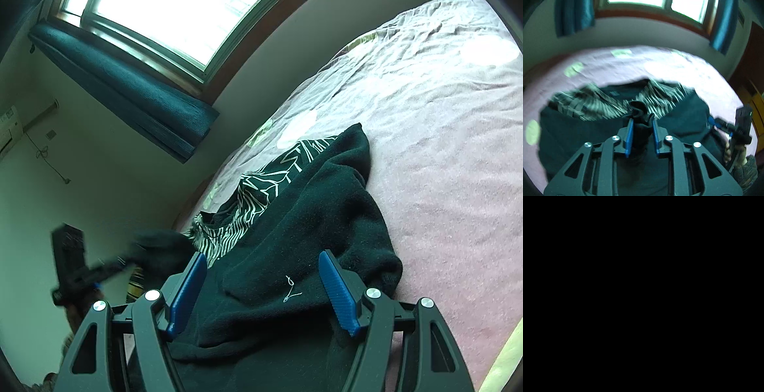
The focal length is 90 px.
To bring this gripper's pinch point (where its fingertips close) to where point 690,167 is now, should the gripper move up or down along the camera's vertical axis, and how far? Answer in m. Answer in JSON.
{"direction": "down", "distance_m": 0.024}

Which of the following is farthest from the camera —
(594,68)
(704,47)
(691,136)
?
(704,47)

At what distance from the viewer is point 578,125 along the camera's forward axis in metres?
0.180

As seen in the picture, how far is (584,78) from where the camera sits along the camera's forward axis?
0.292m

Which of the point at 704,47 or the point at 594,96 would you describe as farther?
the point at 704,47

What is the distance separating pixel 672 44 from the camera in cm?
68.3

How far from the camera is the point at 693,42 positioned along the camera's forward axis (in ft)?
2.296

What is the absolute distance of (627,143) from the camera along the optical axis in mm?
76

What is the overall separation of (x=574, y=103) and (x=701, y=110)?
0.366 metres

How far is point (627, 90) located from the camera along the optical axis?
0.277 metres

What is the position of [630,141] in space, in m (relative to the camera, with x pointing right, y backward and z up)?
(-0.011, -0.087, -0.043)

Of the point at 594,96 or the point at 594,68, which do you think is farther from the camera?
the point at 594,68

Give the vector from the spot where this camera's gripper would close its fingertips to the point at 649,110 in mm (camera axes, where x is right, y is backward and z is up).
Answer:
(20, -115, 4)

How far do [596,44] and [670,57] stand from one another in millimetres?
507

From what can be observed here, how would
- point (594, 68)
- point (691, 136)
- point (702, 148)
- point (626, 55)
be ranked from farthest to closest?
point (626, 55)
point (594, 68)
point (691, 136)
point (702, 148)

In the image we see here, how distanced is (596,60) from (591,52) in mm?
121

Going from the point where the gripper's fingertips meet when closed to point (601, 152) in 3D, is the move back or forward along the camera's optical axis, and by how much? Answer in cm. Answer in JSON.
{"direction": "back", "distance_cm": 6.7}

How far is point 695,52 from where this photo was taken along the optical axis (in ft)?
2.579

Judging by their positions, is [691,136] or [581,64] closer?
[691,136]

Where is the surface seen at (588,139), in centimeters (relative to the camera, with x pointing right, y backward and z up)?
(-11.7, -16.8, -8.9)

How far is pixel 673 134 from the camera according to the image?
0.207m

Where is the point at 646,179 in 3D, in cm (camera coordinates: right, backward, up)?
(0.9, -13.4, -15.8)

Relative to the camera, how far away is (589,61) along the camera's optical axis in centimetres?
36.0

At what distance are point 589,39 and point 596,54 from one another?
0.795ft

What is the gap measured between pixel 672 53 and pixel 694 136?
1.688 ft

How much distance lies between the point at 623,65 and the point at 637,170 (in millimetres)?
364

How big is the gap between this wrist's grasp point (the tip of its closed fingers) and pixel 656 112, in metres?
0.120
